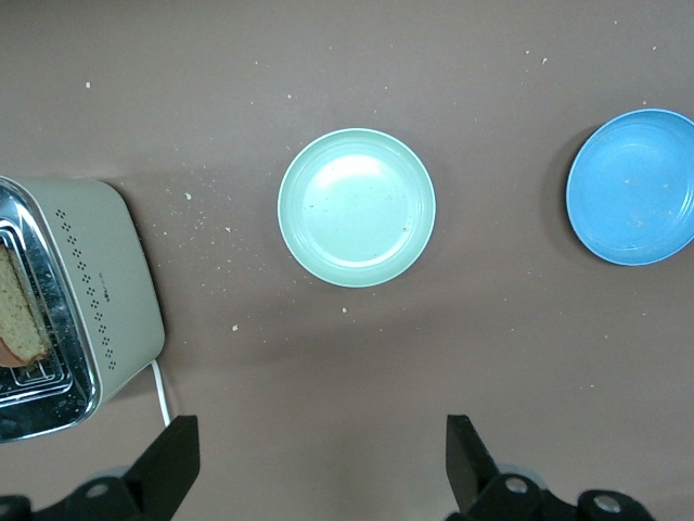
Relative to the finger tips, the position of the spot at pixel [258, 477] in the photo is lower.
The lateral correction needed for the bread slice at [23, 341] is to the left.
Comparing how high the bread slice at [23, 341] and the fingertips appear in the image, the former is higher.
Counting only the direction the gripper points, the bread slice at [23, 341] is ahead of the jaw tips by 0.197m.
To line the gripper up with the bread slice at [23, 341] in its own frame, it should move 0.275m to the left and 0.022m down.
